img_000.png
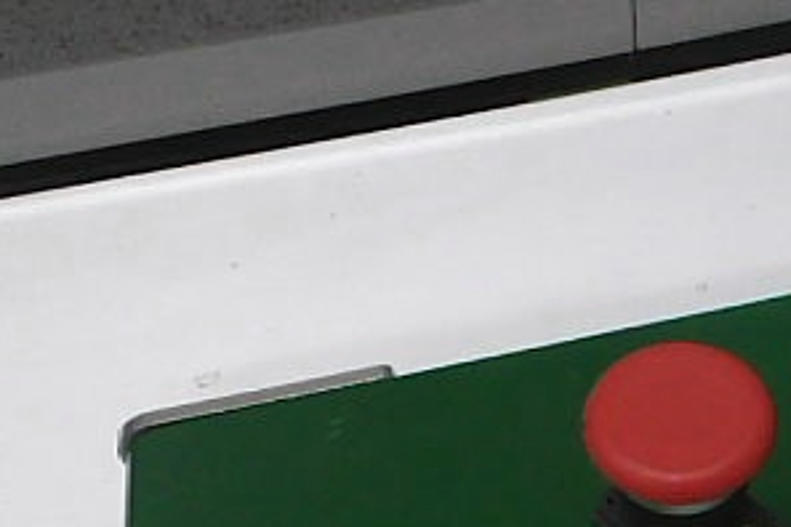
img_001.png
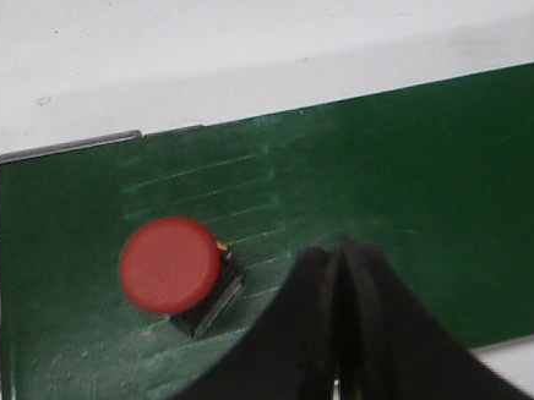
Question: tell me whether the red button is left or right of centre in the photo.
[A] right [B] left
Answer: [B]

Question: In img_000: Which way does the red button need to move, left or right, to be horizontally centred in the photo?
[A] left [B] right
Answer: [A]

